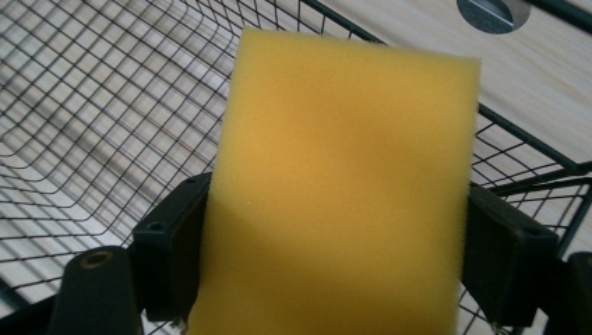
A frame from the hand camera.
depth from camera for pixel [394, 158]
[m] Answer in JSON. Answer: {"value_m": 0.07}
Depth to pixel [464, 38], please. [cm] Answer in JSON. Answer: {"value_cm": 19}
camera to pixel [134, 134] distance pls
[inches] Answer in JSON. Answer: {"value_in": 7}
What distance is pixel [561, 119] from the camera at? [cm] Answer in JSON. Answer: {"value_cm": 18}
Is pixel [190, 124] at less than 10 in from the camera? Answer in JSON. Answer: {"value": true}
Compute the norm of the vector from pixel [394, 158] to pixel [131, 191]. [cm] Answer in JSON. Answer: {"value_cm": 16}
